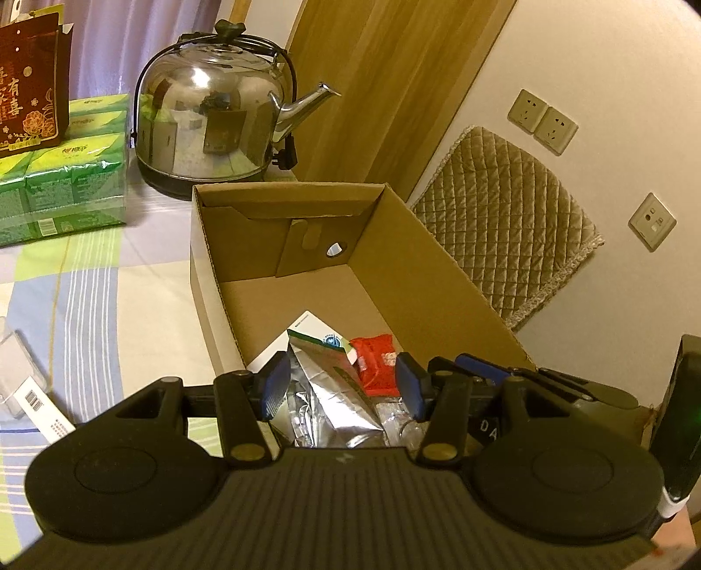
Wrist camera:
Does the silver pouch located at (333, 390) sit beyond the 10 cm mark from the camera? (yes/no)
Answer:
Yes
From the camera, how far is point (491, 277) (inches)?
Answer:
26.7 in.
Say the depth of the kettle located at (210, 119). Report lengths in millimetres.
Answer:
Looks like 362 mm.
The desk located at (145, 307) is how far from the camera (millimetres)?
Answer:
Close to 288 mm.
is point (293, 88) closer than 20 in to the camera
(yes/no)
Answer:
Yes
